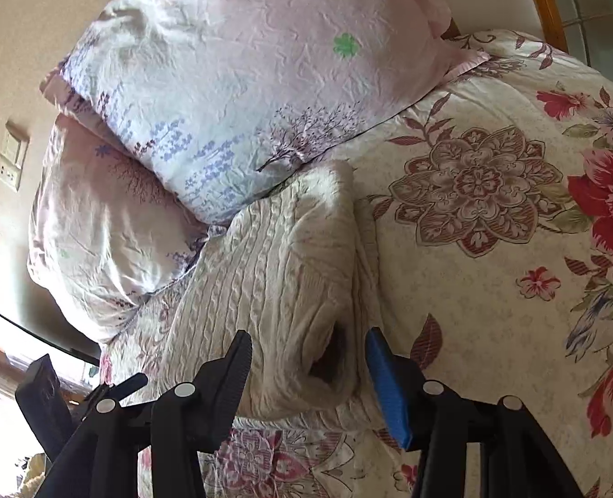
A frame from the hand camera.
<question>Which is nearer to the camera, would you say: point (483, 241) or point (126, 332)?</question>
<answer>point (483, 241)</answer>
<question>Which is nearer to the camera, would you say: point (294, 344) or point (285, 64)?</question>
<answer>point (294, 344)</answer>
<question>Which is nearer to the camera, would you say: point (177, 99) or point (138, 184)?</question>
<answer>point (177, 99)</answer>
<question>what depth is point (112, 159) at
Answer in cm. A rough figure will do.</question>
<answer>31 cm</answer>
